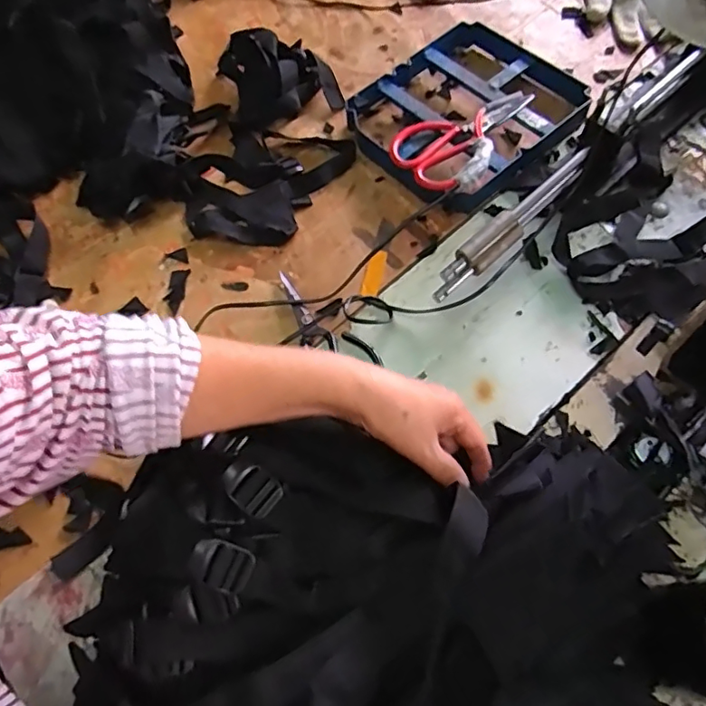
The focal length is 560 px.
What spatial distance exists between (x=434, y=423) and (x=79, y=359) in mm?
237

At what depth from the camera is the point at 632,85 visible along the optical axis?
0.754 meters

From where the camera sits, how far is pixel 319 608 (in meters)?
0.385

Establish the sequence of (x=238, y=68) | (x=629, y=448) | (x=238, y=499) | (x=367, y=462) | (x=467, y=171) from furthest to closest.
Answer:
(x=238, y=68), (x=467, y=171), (x=629, y=448), (x=367, y=462), (x=238, y=499)

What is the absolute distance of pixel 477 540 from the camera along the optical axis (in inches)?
14.77

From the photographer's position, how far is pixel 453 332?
607 mm

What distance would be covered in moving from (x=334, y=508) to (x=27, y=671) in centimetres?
32.0

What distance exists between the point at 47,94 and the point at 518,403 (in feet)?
2.336

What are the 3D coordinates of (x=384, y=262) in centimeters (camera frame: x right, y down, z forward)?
(3.6, -10.5, 65.3)

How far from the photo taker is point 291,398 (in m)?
0.373

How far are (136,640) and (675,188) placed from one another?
2.357 ft

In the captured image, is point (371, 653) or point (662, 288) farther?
point (662, 288)

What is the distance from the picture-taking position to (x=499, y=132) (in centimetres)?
73.5

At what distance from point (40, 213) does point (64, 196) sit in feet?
0.122

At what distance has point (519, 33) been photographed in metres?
0.816

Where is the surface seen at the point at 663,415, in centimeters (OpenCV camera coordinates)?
(30.0, 6.1, 54.4)

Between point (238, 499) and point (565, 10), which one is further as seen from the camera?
point (565, 10)

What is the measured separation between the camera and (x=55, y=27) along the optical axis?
2.401 ft

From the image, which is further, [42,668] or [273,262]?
[273,262]

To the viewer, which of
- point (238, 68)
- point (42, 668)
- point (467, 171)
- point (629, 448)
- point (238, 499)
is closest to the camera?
point (238, 499)

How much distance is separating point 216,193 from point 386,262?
0.237 m

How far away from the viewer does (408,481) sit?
1.405ft

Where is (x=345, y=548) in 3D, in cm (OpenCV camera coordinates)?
(-0.5, 13.5, 38.7)
